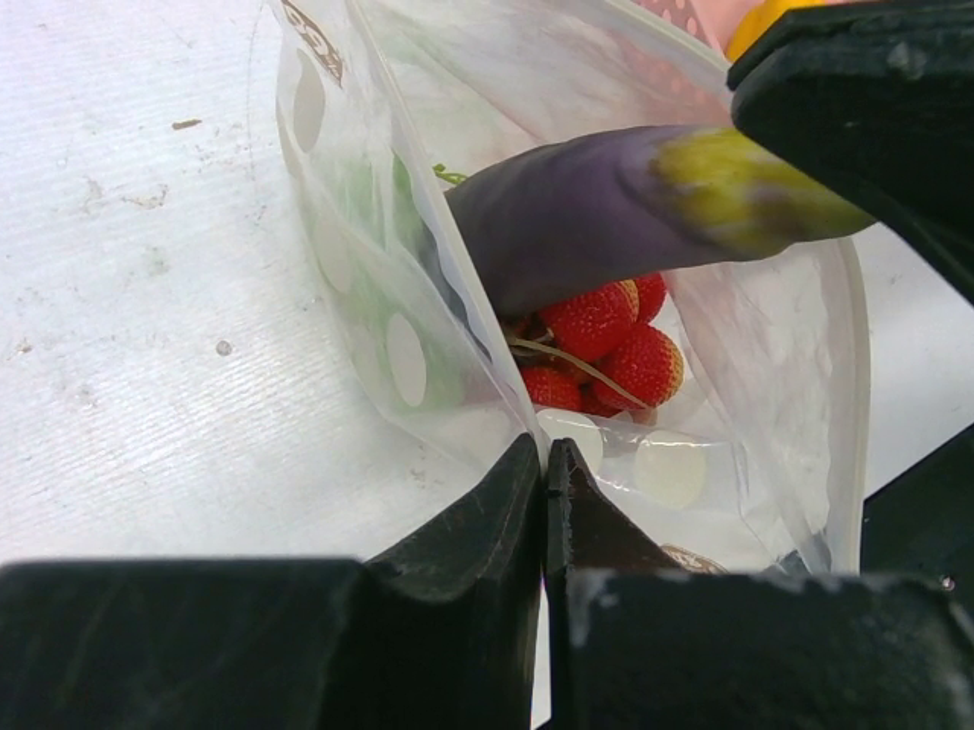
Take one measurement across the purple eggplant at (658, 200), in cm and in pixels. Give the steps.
Actual size ~ 2.9 cm
Endpoints: (641, 126), (674, 269)
Apparent size = sqrt((674 - 641)**2 + (269 - 126)**2) = 147 px
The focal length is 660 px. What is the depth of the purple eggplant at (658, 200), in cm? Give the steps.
Distance = focal length * actual size / apparent size = 660 * 2.9 / 147 = 13.0 cm
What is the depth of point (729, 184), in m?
0.12
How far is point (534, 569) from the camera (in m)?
0.11
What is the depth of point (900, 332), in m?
0.45
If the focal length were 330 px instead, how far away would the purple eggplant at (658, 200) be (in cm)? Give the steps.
Distance = focal length * actual size / apparent size = 330 * 2.9 / 147 = 6.5 cm
